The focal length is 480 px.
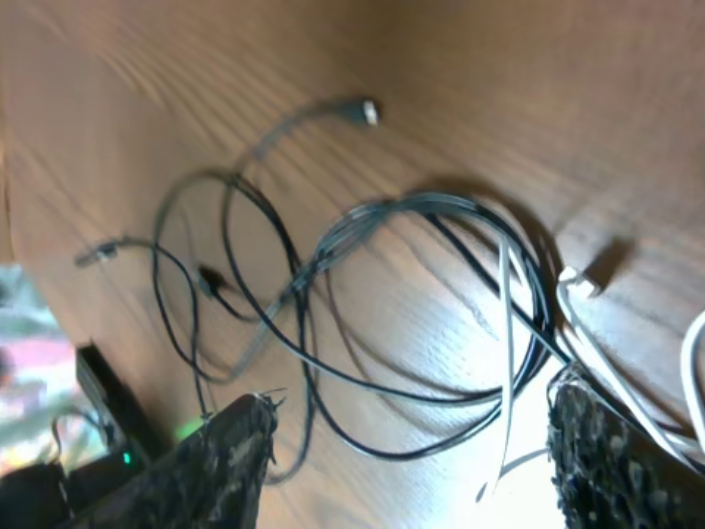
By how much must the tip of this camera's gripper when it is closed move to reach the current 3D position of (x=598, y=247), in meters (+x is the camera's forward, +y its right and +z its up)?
(0.103, 0.098, 0.042)

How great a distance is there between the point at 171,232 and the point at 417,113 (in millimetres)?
308

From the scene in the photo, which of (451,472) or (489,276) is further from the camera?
(451,472)

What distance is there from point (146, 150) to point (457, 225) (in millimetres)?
354

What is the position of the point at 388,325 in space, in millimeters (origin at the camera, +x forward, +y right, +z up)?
(294, 23, -38)

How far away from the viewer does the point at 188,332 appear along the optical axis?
19.19 inches

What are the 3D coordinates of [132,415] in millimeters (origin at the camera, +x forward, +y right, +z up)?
(606, -266, -184)

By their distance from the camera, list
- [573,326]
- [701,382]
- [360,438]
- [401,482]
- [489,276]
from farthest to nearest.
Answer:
[360,438] > [401,482] > [489,276] > [573,326] > [701,382]

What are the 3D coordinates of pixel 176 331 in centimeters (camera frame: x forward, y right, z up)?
(50.5, -17.8, -6.8)

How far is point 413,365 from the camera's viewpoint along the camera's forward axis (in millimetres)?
286

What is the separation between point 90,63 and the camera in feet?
1.743

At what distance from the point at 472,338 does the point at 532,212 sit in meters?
0.077

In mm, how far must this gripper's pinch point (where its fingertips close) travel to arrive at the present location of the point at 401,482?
245

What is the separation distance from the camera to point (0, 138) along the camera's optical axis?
32.42 inches

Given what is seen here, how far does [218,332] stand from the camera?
44.5 centimetres

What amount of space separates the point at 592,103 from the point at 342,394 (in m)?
0.242

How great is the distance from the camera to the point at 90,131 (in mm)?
566

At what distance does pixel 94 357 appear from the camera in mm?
685

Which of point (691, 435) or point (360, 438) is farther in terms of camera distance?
point (360, 438)

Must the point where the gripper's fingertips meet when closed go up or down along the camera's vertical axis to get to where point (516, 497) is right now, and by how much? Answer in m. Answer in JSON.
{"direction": "down", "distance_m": 0.092}

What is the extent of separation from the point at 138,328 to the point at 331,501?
0.327 meters

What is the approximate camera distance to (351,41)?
0.898 ft

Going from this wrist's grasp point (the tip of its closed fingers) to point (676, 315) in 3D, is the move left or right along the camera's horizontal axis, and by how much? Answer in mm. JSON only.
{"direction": "right", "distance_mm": 122}

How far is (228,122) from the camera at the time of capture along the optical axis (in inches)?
14.73

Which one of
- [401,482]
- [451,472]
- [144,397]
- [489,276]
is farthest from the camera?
[144,397]

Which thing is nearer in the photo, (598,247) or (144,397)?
(598,247)

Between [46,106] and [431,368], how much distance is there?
63.7 cm
